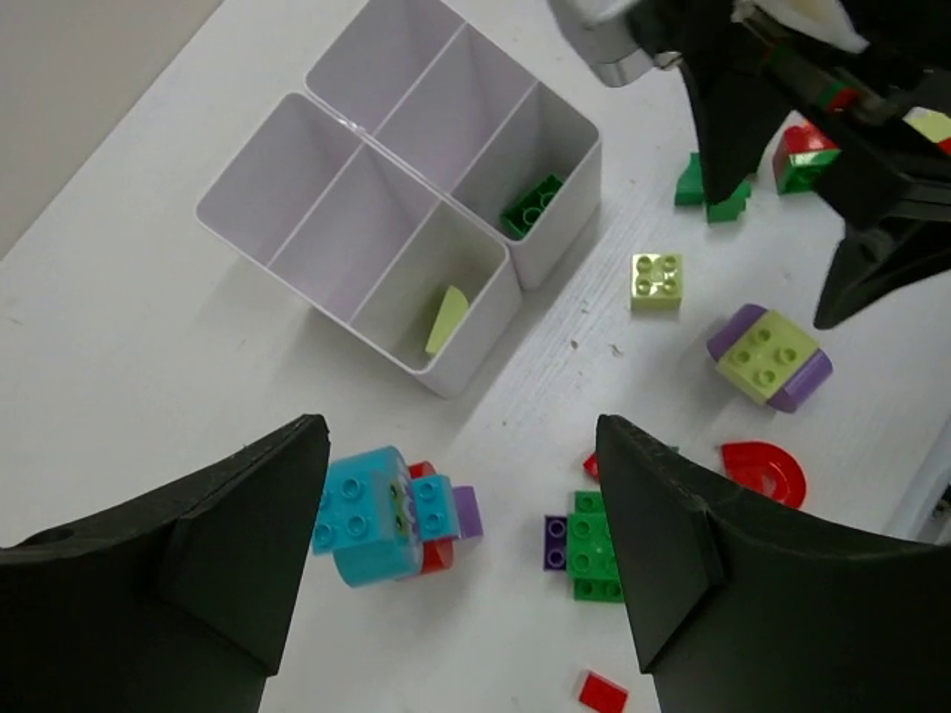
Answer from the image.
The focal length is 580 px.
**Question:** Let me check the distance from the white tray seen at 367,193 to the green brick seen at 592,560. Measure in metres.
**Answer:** approx. 0.250 metres

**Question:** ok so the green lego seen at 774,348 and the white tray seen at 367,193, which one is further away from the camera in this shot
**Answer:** the white tray

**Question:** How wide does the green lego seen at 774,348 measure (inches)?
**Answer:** approx. 1.2 inches

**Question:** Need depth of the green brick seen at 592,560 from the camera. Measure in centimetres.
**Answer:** approx. 28.7 centimetres

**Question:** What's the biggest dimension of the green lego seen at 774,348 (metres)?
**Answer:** approx. 0.045 metres

